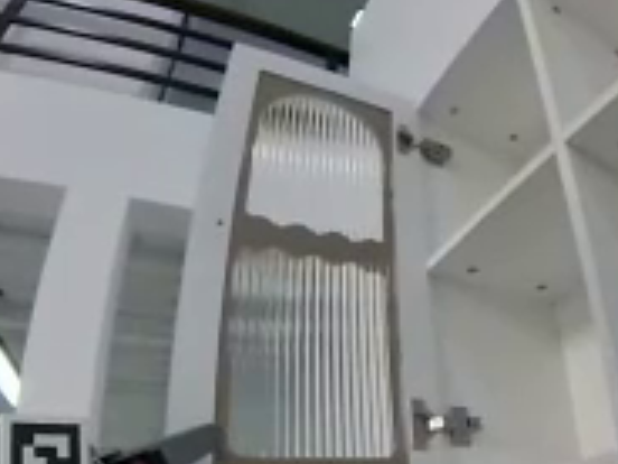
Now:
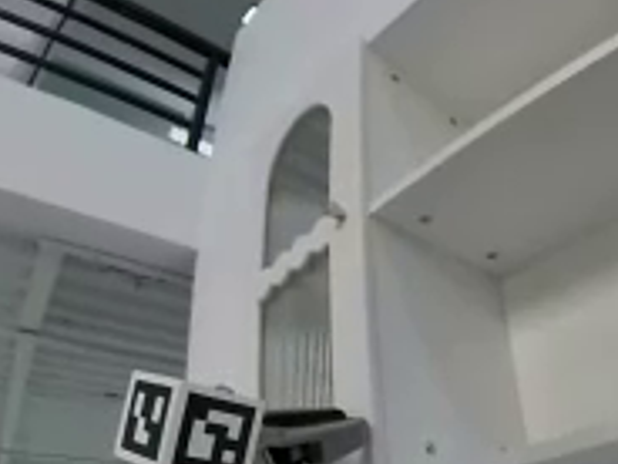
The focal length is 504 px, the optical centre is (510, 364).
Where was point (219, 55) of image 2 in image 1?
[338, 54]
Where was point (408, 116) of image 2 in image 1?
[579, 44]
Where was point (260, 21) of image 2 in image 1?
[373, 12]
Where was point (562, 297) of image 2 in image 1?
out of view
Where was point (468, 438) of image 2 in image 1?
out of view
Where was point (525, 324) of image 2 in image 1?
out of view
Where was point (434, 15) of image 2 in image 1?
out of view
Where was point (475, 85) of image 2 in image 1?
out of view
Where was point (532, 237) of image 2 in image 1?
out of view
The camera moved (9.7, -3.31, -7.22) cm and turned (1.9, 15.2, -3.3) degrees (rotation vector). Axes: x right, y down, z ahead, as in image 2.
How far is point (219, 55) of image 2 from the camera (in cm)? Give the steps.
Match in image 1: (338, 54)
Lens distortion: too large to triangulate
Depth by eye ≈ 217.6 cm
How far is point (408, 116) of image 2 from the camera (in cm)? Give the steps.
Match in image 1: (579, 44)
Lens distortion: too large to triangulate
Depth by eye ≈ 68.7 cm
